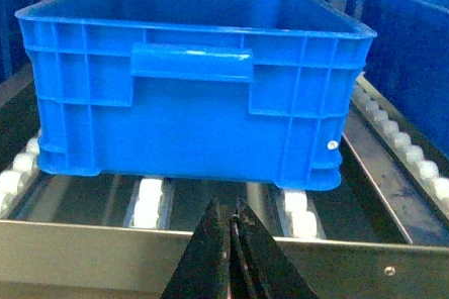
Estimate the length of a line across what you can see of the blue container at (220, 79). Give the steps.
Actual size ~ 28.9 cm
Opposite edges: (33, 68), (352, 87)
Apparent size = sqrt((352 - 33)**2 + (87 - 68)**2) = 320 px
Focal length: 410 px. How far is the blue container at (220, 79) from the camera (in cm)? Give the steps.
Depth = focal length * actual size / apparent size = 410 * 28.9 / 320 = 37.0 cm
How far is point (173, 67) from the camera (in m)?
0.34
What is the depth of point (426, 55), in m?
0.54
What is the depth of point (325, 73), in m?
0.36
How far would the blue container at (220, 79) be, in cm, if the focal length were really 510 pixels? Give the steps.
Depth = focal length * actual size / apparent size = 510 * 28.9 / 320 = 46.1 cm
